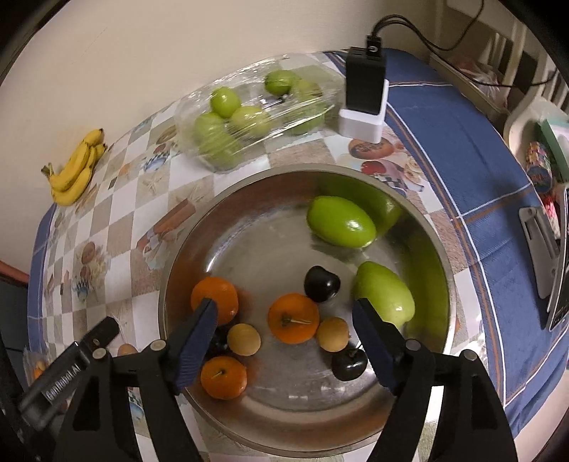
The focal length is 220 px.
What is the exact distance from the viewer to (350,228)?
155 mm

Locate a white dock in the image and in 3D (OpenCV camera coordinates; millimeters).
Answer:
(361, 125), at (82, -125, 194)

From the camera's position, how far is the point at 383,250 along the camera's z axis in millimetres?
169

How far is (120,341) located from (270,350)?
7.84 inches

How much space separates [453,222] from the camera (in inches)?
6.42

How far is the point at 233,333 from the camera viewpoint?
15.7cm

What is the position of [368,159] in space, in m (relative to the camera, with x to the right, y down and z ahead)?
(0.089, -0.089, 0.204)

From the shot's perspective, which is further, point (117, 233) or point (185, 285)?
point (117, 233)

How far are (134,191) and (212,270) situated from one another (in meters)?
0.203

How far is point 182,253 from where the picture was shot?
0.179 meters

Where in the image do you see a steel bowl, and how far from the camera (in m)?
(446, 263), 0.126 m

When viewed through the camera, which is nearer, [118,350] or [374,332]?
[374,332]

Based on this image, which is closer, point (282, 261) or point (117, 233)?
point (282, 261)

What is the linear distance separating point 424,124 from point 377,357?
0.278 m

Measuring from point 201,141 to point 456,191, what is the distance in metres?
0.282

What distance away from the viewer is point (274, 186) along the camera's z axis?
0.612 ft

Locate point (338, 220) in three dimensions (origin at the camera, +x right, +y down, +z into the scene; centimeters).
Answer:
(4.0, -1.8, 15.6)

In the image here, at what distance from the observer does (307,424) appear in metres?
0.130

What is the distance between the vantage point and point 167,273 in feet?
0.563
